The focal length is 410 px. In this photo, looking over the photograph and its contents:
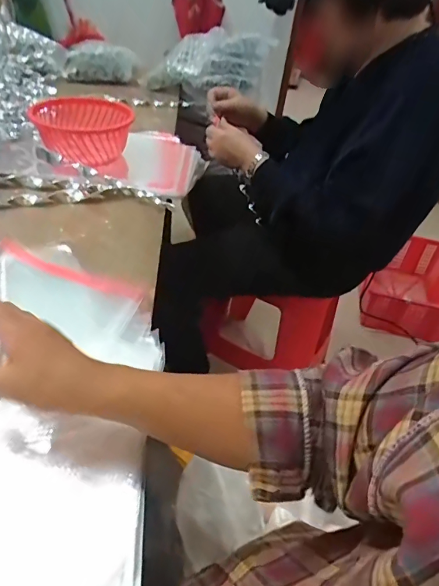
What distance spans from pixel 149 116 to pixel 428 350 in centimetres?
101.9

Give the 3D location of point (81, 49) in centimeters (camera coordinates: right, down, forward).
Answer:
(-40.4, -71.4, 121.0)

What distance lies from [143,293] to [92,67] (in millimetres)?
1043

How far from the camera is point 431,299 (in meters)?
1.98

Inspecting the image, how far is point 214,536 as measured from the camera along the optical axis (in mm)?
548

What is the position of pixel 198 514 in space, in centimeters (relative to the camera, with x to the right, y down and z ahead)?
(-2.8, 29.7, 55.3)

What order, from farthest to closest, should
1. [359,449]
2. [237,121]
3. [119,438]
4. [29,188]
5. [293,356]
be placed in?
[293,356] → [237,121] → [29,188] → [119,438] → [359,449]

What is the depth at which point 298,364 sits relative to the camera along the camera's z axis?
117.7cm

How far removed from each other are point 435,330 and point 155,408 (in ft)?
5.06

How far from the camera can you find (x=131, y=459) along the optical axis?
35.3 centimetres

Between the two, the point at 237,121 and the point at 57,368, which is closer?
the point at 57,368

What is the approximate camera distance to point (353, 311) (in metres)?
1.70

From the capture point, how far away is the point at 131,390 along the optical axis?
312 mm

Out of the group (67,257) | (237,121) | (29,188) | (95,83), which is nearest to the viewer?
(67,257)

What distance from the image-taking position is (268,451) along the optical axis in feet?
1.00

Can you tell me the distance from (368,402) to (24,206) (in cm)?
58.6

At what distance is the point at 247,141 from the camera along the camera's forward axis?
0.86 meters

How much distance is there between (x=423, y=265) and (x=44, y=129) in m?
1.79

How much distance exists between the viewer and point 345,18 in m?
0.61

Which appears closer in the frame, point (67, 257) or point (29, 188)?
point (67, 257)

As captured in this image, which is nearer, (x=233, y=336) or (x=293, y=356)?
(x=293, y=356)

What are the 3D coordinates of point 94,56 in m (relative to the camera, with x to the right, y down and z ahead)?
(-0.369, -0.699, 1.218)

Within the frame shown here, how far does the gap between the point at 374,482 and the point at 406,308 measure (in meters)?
1.45
